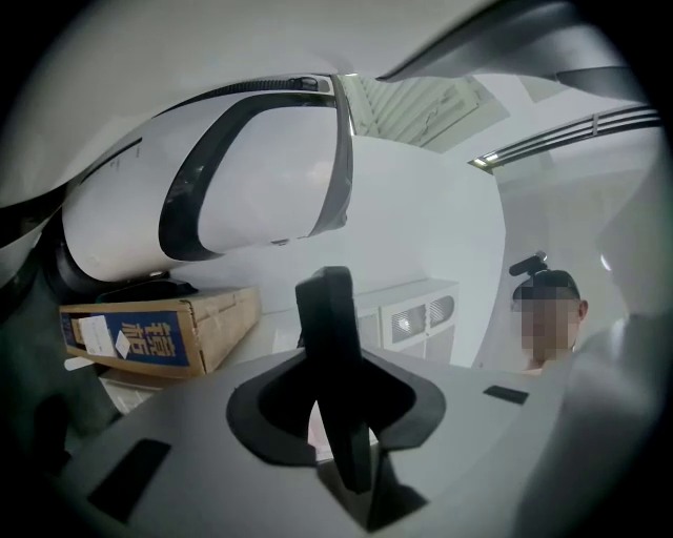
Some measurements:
Operator: Give the depth of the keyboard at (334, 347) relative to the camera. [meters] No need to be exact.
Robot: 0.08
Operator: Give the depth of point (257, 375) relative to the camera. [meters] No need to be exact.
Robot: 0.06
Operator: The keyboard at (334, 347) is how far from point (257, 375) in meters? No need to be exact.
Robot: 0.04
